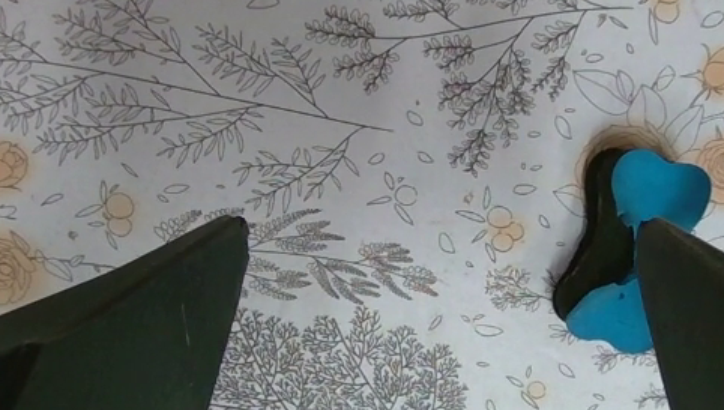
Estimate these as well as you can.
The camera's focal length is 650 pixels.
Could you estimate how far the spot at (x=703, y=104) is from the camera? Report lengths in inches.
approximately 9.0 inches
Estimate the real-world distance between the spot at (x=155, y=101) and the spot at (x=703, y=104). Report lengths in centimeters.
approximately 20.4 centimeters
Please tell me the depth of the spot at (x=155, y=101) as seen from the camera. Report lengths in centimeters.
approximately 24.4 centimeters
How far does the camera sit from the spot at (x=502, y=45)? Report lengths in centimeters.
approximately 23.0 centimeters
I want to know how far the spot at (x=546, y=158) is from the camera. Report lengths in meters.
approximately 0.237 meters
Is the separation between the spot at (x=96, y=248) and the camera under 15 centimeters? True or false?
false
